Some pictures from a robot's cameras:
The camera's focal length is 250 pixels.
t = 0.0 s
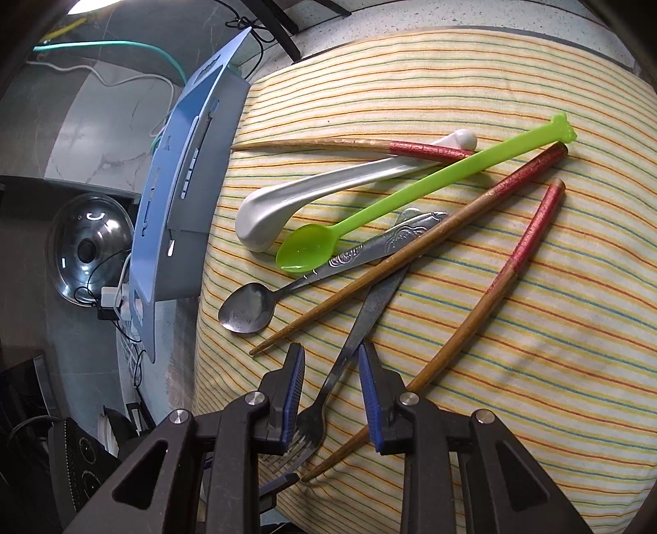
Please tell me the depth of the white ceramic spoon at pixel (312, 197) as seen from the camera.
4.8in
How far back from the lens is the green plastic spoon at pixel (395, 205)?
4.1in
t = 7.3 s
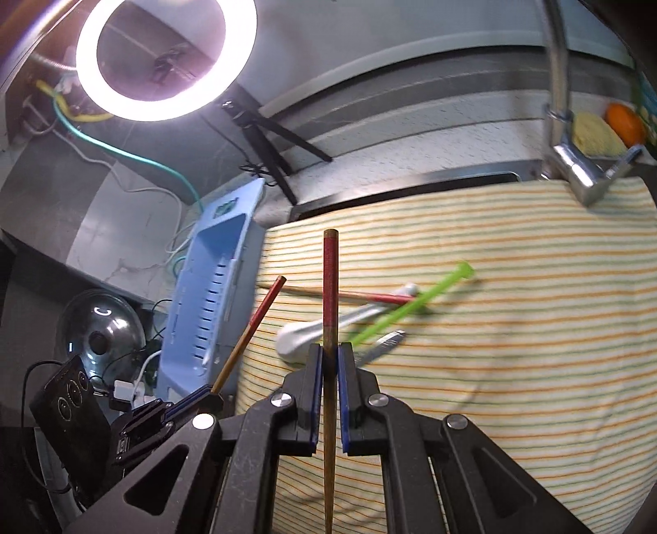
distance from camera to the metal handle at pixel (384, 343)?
8.4in
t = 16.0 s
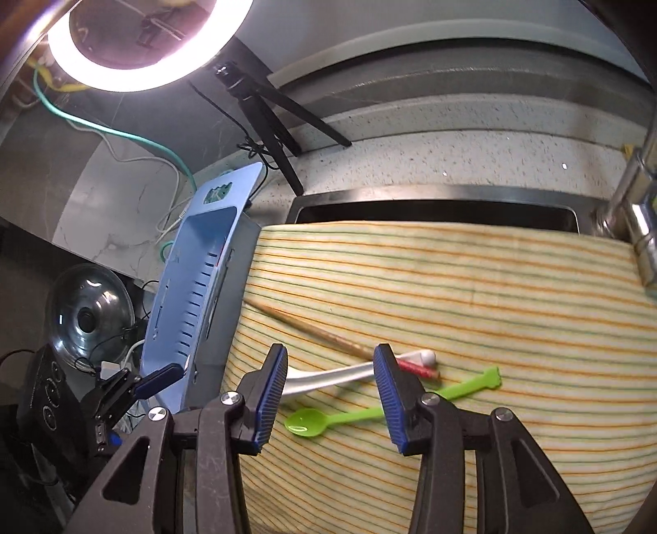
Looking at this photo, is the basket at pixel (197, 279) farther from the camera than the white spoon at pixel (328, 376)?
yep
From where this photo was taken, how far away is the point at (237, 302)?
10.9in
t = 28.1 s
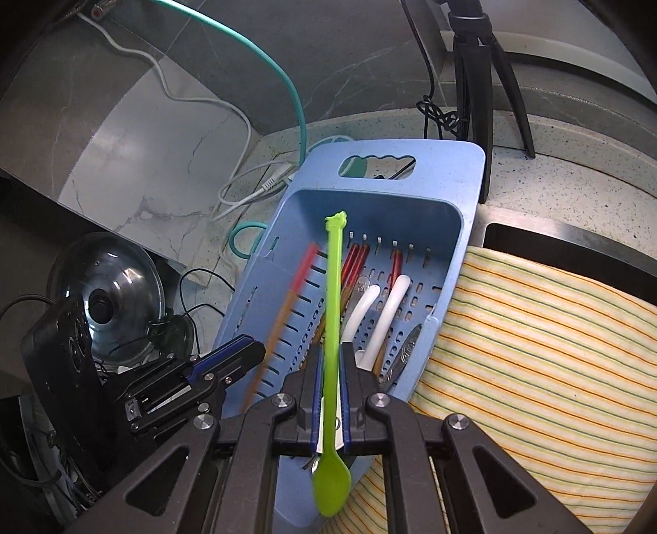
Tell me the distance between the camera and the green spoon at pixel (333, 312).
4.8in
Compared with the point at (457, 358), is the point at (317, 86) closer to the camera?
nope
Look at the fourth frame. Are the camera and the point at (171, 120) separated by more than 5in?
yep
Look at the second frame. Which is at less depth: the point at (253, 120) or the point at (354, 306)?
the point at (354, 306)
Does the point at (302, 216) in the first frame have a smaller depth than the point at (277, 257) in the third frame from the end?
yep
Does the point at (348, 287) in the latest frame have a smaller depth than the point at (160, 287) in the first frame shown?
nope
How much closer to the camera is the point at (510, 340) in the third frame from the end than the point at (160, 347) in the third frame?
7.1in
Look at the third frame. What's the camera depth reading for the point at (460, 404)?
5.5in
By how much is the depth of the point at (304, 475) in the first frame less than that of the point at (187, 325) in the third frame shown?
9.3in
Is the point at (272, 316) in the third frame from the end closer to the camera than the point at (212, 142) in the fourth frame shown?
yep
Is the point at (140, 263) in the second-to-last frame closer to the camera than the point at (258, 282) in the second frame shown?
nope
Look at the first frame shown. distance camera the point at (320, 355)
5.4in
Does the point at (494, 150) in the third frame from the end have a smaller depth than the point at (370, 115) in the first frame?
nope
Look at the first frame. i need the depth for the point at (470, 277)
3.7in
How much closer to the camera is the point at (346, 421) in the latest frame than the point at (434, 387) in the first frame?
1.1in
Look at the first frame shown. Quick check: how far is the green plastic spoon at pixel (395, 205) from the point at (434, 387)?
3.2in
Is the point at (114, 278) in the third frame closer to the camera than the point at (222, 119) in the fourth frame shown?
nope
